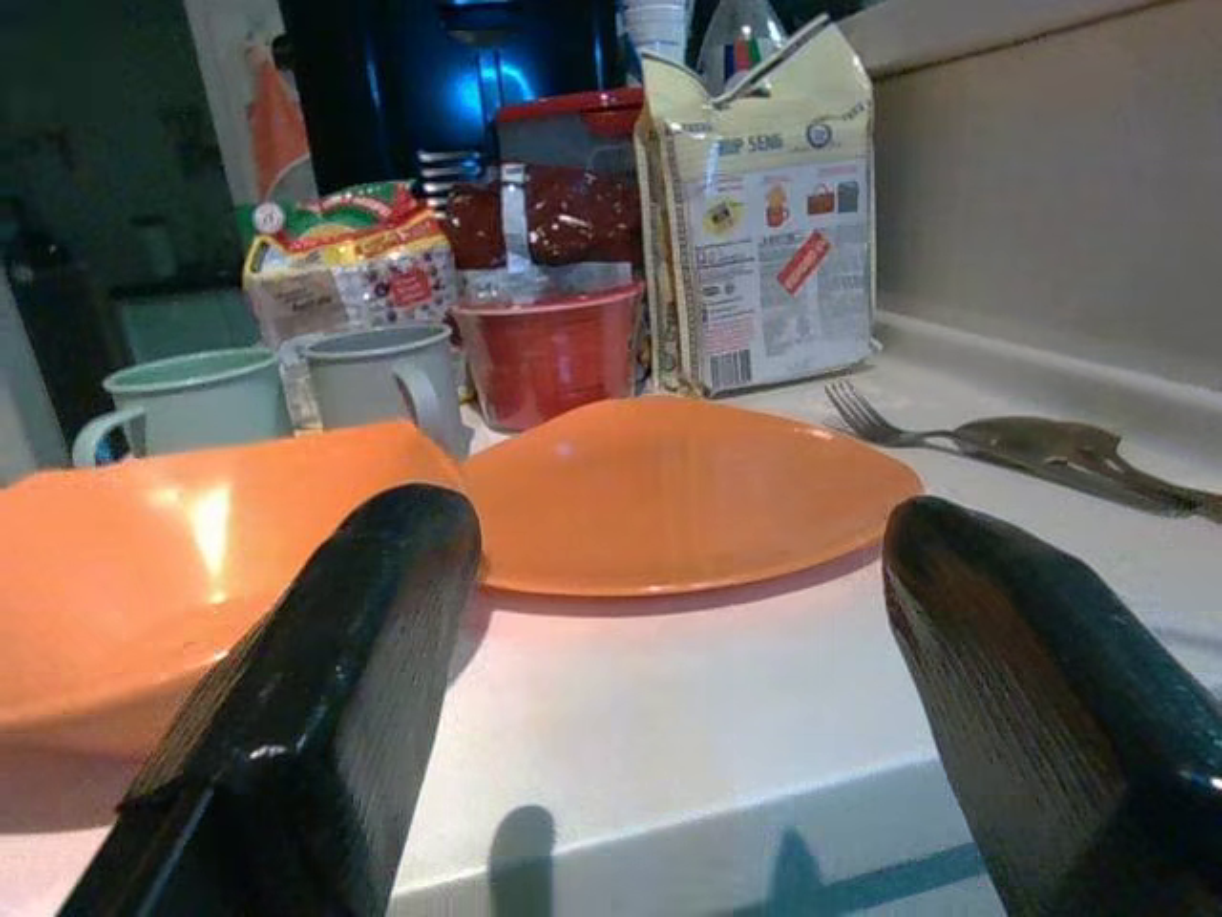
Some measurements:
Input: How wide should I open the fingers to get around the red cup? No need to be exact.
Output: 7 centimeters
Input: Work out how long the red cup is. No need to be exact.
Output: 10 centimeters
Input: Which has more distance from the camera: the orange plate at 138,564 or the red cup?
Output: the red cup
